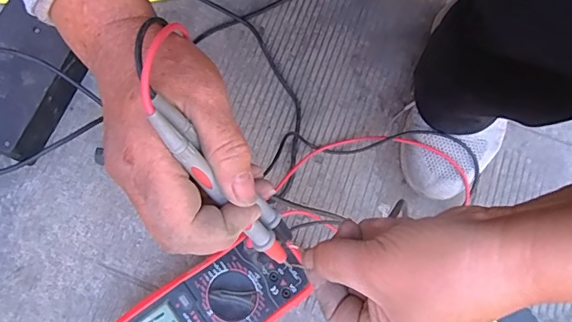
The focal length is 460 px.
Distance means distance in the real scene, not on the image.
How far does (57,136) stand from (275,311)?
11.76 inches

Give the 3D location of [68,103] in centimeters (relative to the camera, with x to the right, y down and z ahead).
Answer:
(-24.3, -6.4, 49.2)

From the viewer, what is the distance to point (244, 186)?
0.225 metres

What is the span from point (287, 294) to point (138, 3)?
0.296m

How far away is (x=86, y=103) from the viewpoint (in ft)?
1.627

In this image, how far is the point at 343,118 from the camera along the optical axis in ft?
1.743

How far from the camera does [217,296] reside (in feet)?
1.376

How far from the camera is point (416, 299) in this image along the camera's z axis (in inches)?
9.09

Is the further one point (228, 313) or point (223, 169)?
point (228, 313)

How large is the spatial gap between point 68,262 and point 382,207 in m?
0.332

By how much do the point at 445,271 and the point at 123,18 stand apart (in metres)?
0.202

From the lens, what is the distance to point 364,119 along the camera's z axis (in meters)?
0.534

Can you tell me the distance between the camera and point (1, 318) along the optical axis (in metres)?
0.427

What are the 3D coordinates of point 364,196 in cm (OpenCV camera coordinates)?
(8.2, 3.8, 51.0)

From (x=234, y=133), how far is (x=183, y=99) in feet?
0.098

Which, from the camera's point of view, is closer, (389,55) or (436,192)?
(436,192)

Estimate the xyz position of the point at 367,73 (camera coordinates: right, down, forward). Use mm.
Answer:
(91, -100, 548)

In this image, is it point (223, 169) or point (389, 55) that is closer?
point (223, 169)

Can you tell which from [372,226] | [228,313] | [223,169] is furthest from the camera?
[228,313]

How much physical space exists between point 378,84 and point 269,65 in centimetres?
12.7

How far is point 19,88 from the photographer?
43.6 centimetres

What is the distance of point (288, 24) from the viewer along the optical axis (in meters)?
0.555

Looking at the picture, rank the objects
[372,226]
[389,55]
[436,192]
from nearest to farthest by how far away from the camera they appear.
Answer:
[372,226]
[436,192]
[389,55]
